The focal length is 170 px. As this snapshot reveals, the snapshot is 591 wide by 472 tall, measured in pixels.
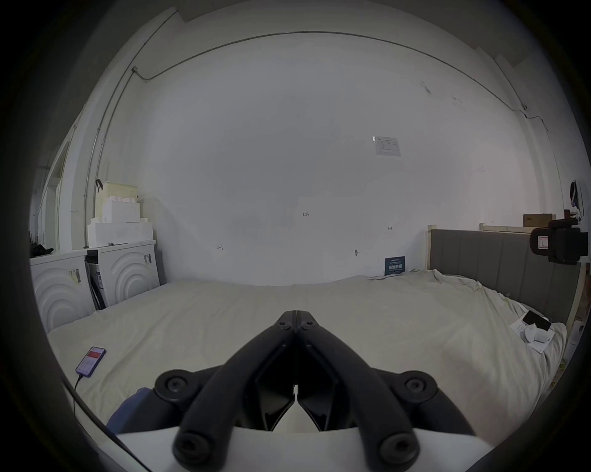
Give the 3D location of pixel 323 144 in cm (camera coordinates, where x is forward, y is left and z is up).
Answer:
(114.3, -19.5, 66.6)

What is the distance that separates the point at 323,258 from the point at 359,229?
324 mm

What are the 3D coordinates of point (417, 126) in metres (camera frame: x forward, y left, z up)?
(1.084, -1.072, 0.976)

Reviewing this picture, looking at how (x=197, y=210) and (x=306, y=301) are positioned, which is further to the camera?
(x=197, y=210)

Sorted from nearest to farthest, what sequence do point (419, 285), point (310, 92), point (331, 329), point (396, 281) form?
point (331, 329) < point (419, 285) < point (396, 281) < point (310, 92)

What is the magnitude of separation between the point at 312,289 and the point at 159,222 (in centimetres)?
140.8

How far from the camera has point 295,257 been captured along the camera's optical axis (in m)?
1.197

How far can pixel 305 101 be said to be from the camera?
3.664ft

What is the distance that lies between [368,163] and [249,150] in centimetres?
88.2

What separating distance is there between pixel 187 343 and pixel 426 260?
1.539 meters

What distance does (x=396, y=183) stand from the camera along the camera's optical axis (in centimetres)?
113.6

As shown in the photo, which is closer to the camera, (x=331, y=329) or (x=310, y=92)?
(x=331, y=329)

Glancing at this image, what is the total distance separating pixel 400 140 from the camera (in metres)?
1.108

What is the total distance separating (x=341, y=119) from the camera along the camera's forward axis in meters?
1.120

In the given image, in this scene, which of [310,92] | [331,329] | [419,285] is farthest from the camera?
[310,92]

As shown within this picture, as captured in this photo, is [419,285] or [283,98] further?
[283,98]

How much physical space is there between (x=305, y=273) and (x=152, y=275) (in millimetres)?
1224

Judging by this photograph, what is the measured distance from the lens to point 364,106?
109.9cm

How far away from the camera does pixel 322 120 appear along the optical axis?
1127mm

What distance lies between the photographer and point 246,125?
45.39 inches

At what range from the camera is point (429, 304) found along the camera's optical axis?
57.3cm

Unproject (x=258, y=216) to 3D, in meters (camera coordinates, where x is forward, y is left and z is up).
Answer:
(1.195, 0.263, 0.143)
